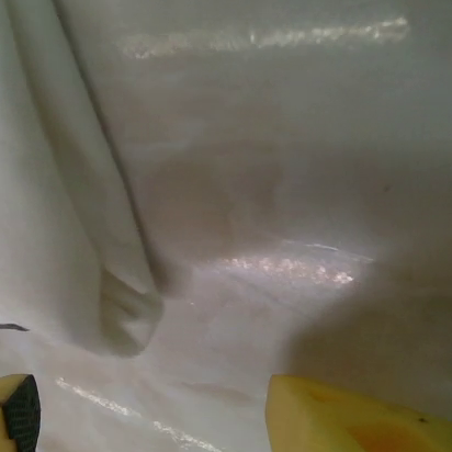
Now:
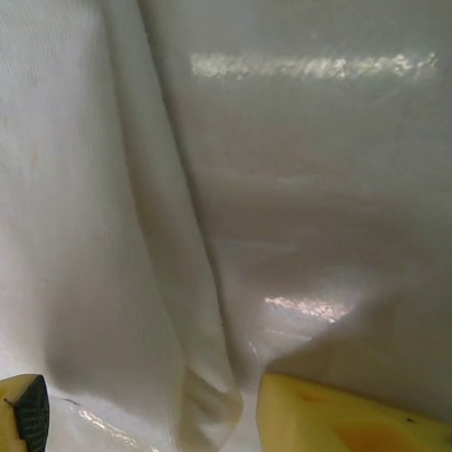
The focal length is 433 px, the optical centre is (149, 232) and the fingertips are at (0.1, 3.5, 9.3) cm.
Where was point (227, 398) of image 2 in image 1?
[148, 299]
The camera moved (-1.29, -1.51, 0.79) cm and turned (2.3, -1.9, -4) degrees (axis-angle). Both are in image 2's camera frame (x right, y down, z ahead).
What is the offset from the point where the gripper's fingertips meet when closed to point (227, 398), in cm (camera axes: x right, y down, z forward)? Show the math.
In image 1: (148, 299)
Lens distortion: small
With the camera's turn undone = (148, 299) rotated by (-2.3, 1.9, 4) degrees = (157, 317)
Disparity in y = 317 − 398 = -81 px
Pixels from centre = 317 − 232 = 85 px
Depth = (focal length × move down − pixels from centre × move ahead) / disparity = (433 × (-1.51) − 85 × 0.79) / (-81) = (-653.83 − 67.15) / (-81) = -720.98 / (-81) = 8.9 cm
Right of the camera = (x − centre x) × depth / focal length = (227 − 149) × 8.9 / 433 = 1.6 cm
Down from the camera = (y − centre y) × depth / focal length = (398 − 232) × 8.9 / 433 = 3.4 cm
Offset = (right, down, depth) − fingertips = (1.6, 3.4, 8.9) − (0.1, 3.5, 9.3) = (1.5, -0.1, -0.4) cm
Between the fingers? yes
